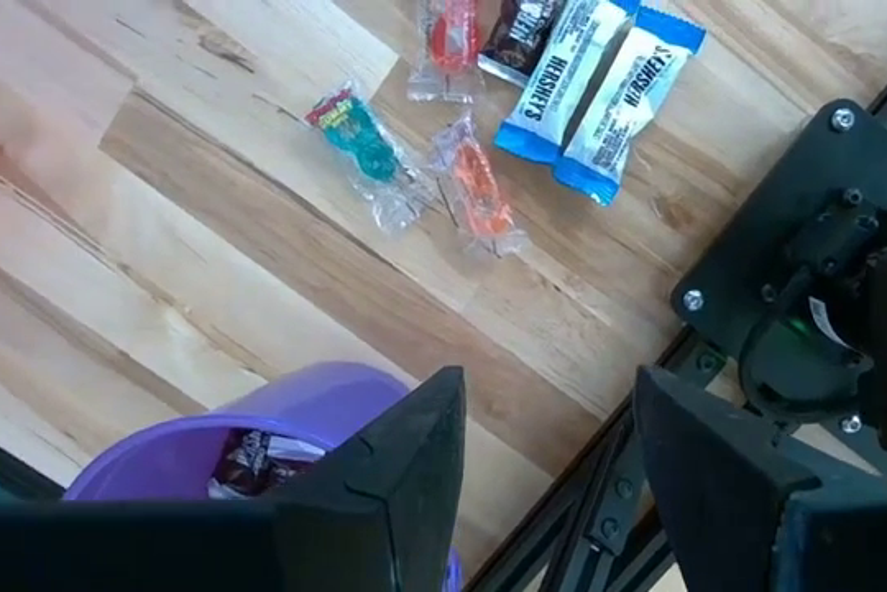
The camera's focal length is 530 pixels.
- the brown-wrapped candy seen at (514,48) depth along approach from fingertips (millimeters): 183
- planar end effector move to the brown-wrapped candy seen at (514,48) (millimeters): left: 8, then up: 77
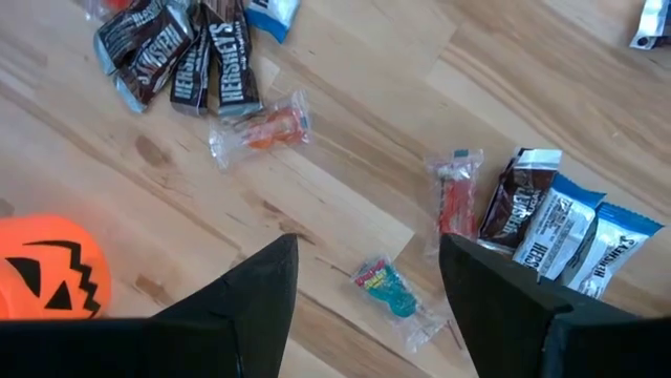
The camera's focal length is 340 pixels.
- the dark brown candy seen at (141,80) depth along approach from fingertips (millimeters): 160
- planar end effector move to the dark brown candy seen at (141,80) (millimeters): left: 157, then up: 44
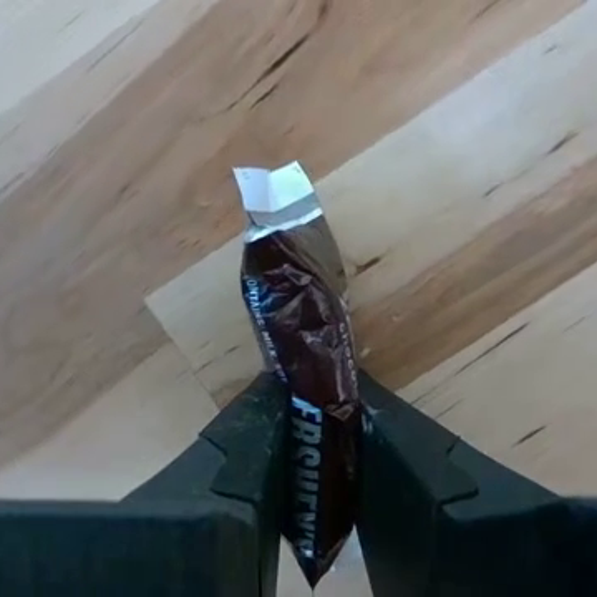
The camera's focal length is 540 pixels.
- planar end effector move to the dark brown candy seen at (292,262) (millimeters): left: 7, then up: 33
